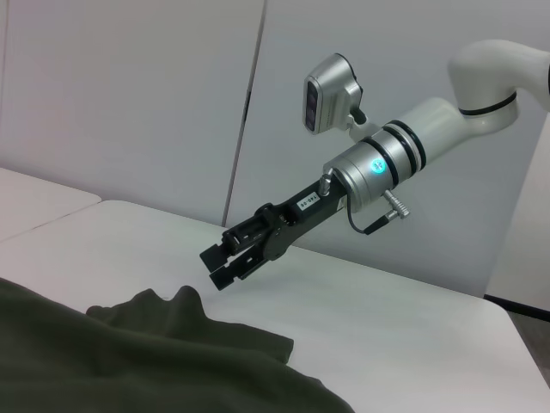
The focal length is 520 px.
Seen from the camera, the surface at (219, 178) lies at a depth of 0.778 metres.
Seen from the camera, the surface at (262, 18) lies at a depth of 0.714 metres.
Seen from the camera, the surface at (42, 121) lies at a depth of 0.810 metres.
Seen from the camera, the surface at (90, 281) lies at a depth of 0.528 metres.
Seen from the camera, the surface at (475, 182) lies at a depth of 0.707 metres.
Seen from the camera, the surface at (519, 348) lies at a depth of 0.583 metres.
